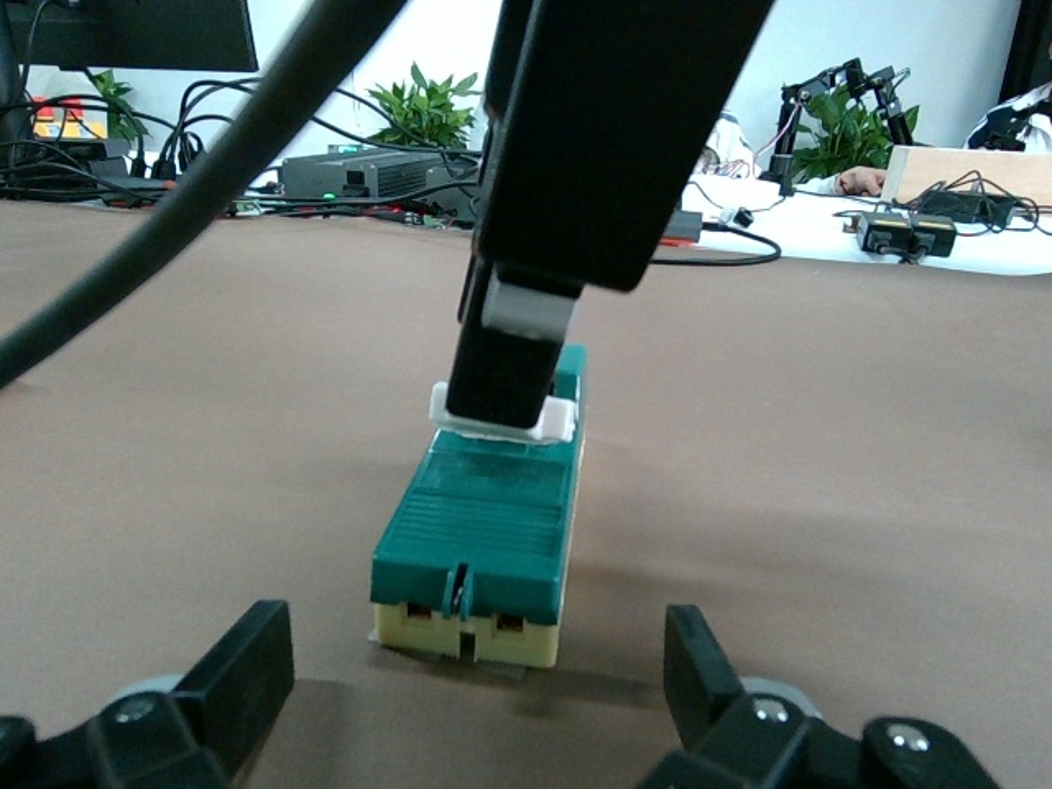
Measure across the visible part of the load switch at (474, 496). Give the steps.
True size ≈ 4.4 cm
Opposite edges: (407, 488), (573, 509)
Apparent size = √((573 - 407)² + (509 - 488)²) = 167 px
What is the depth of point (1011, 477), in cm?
24.5
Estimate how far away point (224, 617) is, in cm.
16.5
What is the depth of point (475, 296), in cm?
14.6
